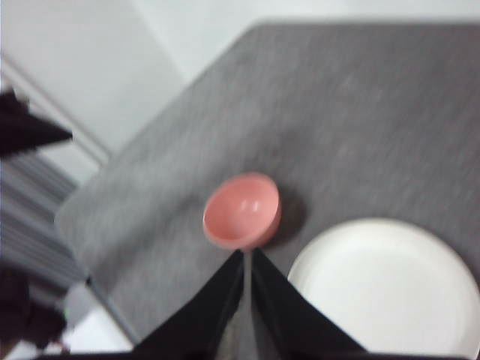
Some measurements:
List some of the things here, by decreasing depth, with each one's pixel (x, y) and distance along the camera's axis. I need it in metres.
pink bowl: [244, 213]; 0.536 m
white plate: [391, 286]; 0.392 m

